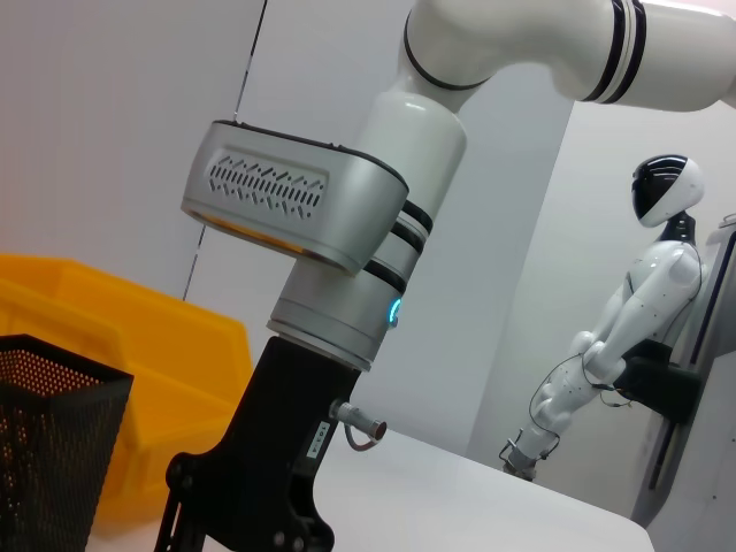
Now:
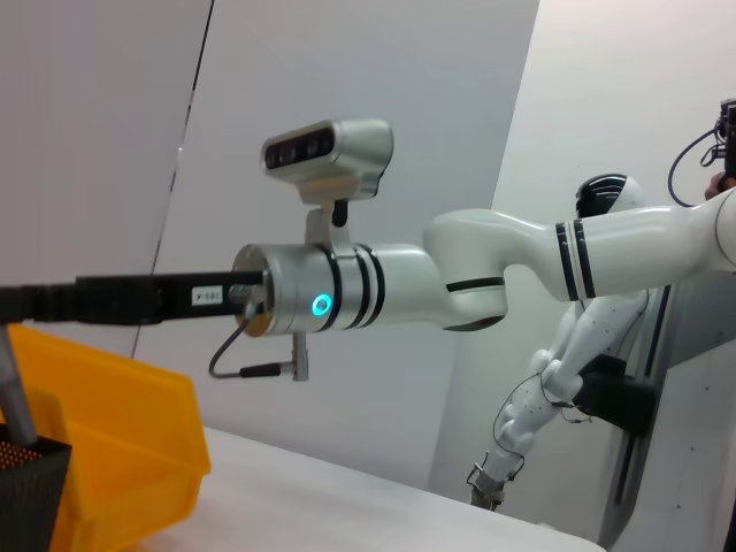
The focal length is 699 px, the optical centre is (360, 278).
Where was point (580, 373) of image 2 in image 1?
[623, 356]
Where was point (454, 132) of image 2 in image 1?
[518, 97]
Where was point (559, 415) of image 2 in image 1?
[598, 398]
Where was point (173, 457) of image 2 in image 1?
[222, 399]
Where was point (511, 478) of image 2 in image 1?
[543, 457]
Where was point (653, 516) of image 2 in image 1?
[688, 505]
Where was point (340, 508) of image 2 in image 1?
[380, 466]
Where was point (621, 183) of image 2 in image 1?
[681, 164]
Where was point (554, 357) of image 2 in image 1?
[598, 338]
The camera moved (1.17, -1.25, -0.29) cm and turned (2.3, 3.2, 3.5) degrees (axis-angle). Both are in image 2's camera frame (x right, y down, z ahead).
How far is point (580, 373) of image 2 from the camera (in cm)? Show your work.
Match in image 1: (623, 356)
Lens distortion: small
Corrected for the turn = (623, 356) rotated by (-2.3, -3.2, -3.5) degrees = (585, 368)
Shift in x = 585 - 580 = 5 px, too small to triangulate
Depth ≈ 193.9 cm
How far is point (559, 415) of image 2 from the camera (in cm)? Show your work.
Match in image 1: (598, 398)
Lens distortion: small
Corrected for the turn = (598, 398) rotated by (-2.3, -3.2, -3.5) degrees = (564, 411)
Shift in x = 564 - 559 = 5 px, too small to triangulate
Depth ≈ 246.4 cm
